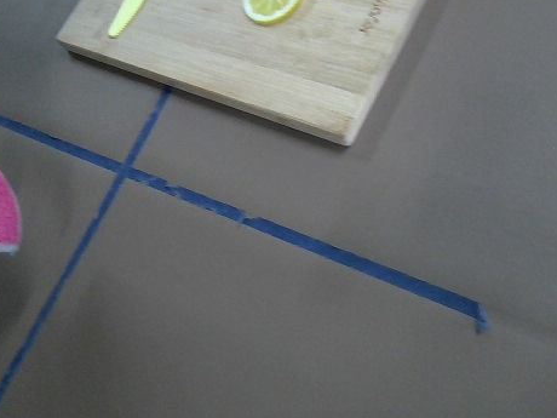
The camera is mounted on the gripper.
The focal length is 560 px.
Checking the surface at column 498, row 18 against the surface at column 36, row 165, the one with less depth is the surface at column 498, row 18.
From the surface at column 36, row 165 to the surface at column 322, row 116 it is 28.0 cm.
The surface at column 80, row 57 is at a depth of 55.8 cm.
The surface at column 322, row 116 sits 41.6 cm from the camera.
The camera is separated from the surface at column 384, row 176 by 39.7 cm.
Comparing the surface at column 99, row 224 and the surface at column 382, row 361, the smaller distance from the camera belongs to the surface at column 382, row 361.
The surface at column 382, row 361 lies at a distance from the surface at column 99, row 224 of about 26.0 cm.
